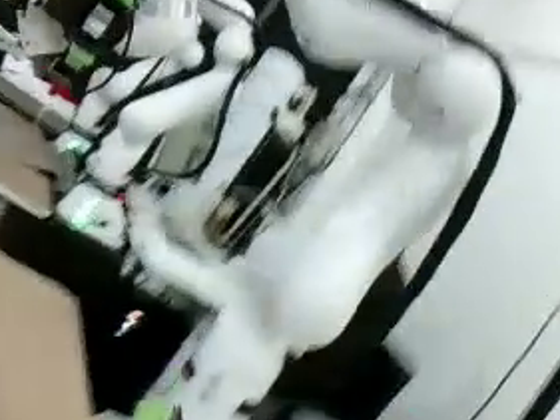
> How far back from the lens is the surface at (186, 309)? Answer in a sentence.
Seen from the camera, the surface at (186, 309) lies at a depth of 2.91 metres.
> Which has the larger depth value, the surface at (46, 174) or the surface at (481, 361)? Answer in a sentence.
Between the surface at (46, 174) and the surface at (481, 361), the object deeper in the scene is the surface at (481, 361).
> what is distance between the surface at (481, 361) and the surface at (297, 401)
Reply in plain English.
Straight-line distance, the surface at (481, 361) to the surface at (297, 401): 0.98 metres.
